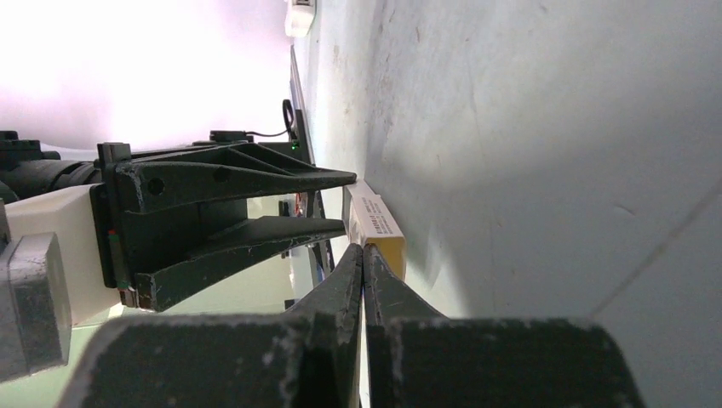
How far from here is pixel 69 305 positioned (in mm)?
150

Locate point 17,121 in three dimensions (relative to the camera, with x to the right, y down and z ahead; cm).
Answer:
(-69.5, -16.6, 72.8)

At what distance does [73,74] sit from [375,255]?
829mm

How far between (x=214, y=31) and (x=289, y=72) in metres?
0.16

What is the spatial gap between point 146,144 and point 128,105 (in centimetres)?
9.7

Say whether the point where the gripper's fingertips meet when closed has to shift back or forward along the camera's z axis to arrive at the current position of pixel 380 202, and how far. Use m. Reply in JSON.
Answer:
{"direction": "forward", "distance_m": 0.042}

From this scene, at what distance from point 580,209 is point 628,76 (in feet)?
0.09

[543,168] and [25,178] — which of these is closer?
[543,168]

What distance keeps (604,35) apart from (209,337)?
0.08 meters

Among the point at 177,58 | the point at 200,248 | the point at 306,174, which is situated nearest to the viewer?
the point at 200,248

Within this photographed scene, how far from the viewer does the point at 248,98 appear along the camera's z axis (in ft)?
2.58

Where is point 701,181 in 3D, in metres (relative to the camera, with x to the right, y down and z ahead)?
(0.050, -0.003, 0.054)

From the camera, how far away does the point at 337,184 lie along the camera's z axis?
0.724 ft

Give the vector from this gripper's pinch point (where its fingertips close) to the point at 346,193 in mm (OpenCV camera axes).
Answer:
(-10, -25, 74)

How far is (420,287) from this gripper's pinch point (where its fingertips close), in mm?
32

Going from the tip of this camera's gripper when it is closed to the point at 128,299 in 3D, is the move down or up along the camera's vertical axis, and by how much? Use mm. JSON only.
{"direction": "down", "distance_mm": 30}

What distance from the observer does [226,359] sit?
32 mm

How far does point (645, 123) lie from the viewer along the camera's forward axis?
2.41 inches

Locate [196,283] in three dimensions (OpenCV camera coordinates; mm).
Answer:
(-85, 40, 185)

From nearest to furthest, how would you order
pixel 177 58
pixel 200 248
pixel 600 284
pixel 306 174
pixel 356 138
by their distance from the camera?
pixel 600 284 → pixel 200 248 → pixel 306 174 → pixel 356 138 → pixel 177 58

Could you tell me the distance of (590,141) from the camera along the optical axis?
0.07m

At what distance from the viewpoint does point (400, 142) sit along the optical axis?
0.17 metres

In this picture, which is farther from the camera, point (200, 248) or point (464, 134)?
point (200, 248)

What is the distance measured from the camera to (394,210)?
0.18m

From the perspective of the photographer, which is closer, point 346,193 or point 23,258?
point 23,258

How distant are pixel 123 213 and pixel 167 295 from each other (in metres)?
0.04

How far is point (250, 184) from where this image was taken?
19.5 cm
